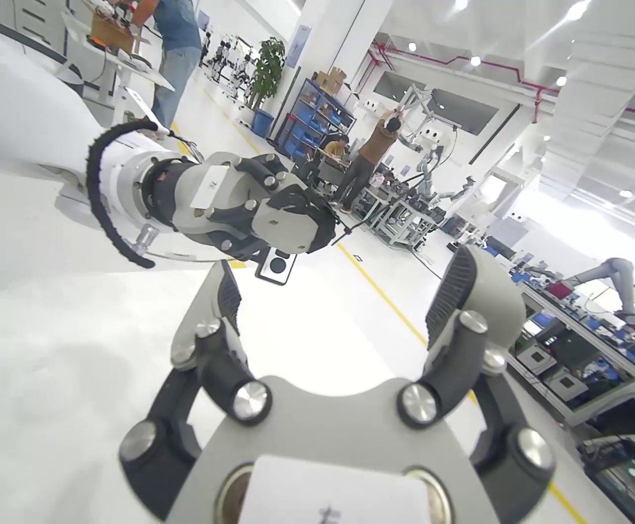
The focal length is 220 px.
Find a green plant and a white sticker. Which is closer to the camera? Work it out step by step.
Green plant: at (268, 75), depth: about 444.6 cm
White sticker: at (215, 175), depth: about 17.3 cm
Depths: 17.3 < 444.6
Answer: white sticker
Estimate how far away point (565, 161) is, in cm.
439.5
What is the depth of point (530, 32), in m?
3.37
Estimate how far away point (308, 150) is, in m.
4.87
